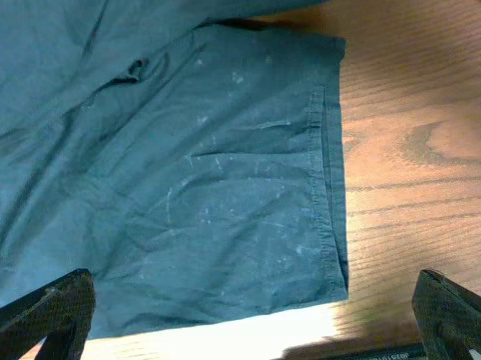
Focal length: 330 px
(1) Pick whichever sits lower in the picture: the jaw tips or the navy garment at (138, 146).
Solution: the jaw tips
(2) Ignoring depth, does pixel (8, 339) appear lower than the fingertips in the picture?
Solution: yes
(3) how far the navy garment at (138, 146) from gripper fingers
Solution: 25.6cm
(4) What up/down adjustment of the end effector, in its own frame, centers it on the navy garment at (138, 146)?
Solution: down 3.2cm
